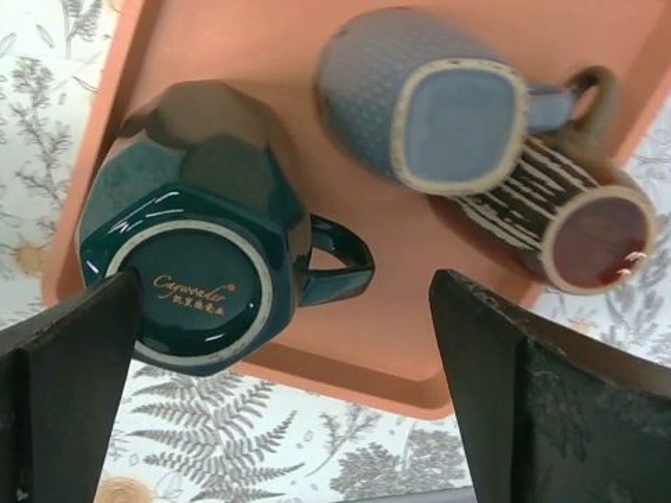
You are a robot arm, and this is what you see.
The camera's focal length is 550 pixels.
If a divider is placed between the blue-grey mug at (x=418, y=98) and the dark green faceted mug at (x=195, y=208), on which side of it in the image does the dark green faceted mug at (x=195, y=208) end up, left or right?
Answer:
Left.
Sweeping across the image from its left edge, which of the blue-grey mug at (x=418, y=98) or the dark green faceted mug at (x=195, y=208) would the gripper draw level with first?
Answer:
The dark green faceted mug.
